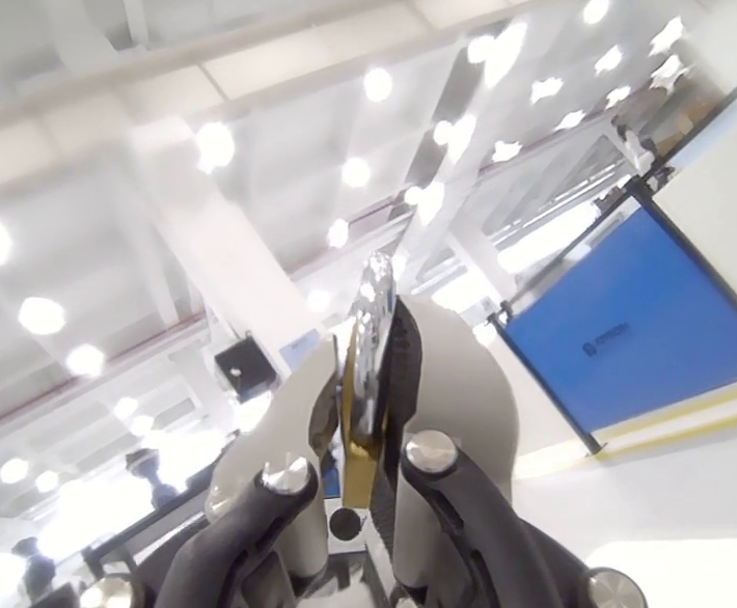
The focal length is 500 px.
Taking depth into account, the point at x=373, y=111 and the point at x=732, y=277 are 3.02 metres apart.
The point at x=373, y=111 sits 4.25 metres from the camera.
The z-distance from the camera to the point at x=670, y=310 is 2.45 metres.
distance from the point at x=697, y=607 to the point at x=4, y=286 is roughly 4.35 metres
